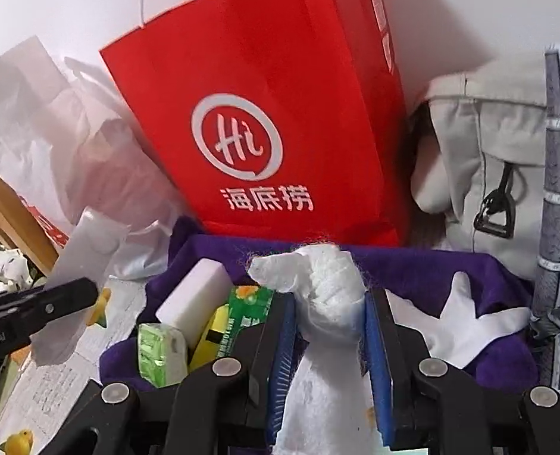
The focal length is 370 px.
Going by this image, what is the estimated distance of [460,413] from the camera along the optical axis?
0.060m

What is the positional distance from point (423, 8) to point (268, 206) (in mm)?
235

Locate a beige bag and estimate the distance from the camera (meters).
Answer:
(489, 156), 0.233 meters

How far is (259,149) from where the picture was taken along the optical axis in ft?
0.967

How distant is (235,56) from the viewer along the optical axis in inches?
9.48

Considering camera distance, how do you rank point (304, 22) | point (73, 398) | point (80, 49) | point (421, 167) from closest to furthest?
point (304, 22), point (421, 167), point (73, 398), point (80, 49)

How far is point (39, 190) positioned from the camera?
0.339m

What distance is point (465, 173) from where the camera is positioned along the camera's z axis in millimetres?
258

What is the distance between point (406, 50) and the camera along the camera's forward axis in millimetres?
303

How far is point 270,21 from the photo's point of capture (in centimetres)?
21.3

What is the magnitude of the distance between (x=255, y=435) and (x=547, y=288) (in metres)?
0.206

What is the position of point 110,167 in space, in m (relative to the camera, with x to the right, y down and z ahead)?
(-0.194, -0.065, 0.382)

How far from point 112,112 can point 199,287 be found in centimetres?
27.3

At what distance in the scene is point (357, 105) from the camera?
0.237 m

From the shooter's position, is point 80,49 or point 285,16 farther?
point 80,49

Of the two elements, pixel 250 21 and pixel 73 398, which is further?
pixel 73 398

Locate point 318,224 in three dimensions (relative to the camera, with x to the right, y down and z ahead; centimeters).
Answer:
(3.5, -0.3, 33.2)

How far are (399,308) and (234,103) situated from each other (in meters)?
0.200
